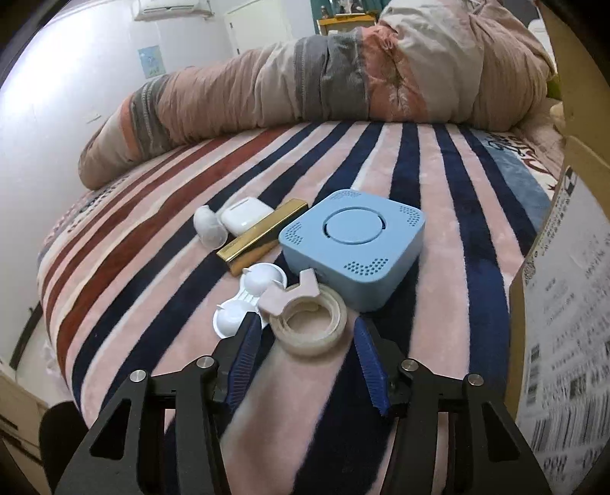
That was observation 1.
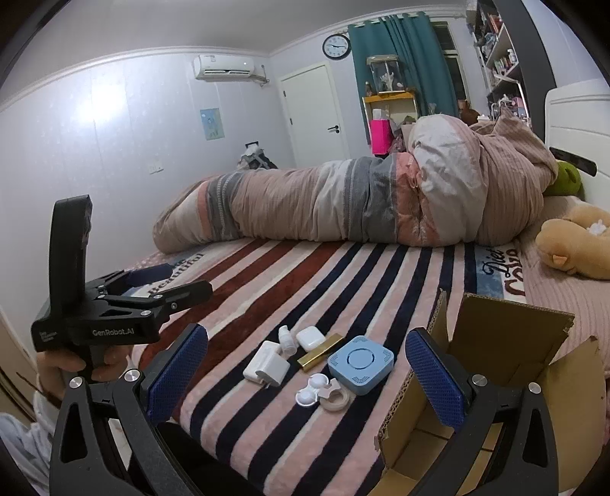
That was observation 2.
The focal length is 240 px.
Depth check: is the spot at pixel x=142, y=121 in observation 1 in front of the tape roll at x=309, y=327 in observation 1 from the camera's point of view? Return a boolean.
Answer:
false
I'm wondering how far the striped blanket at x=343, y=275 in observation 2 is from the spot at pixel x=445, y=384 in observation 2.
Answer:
The distance is about 20.8 inches.
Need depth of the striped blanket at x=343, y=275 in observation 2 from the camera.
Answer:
Maybe 23.4 inches.
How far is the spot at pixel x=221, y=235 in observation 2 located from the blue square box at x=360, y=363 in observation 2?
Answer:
Close to 31.1 inches.
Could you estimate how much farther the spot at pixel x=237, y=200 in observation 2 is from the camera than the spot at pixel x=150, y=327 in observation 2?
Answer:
Roughly 27.4 inches farther from the camera.
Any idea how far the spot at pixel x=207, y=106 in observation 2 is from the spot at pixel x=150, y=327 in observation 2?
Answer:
120.1 inches or so.
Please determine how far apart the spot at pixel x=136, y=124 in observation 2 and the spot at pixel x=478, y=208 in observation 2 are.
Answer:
approx 108.2 inches
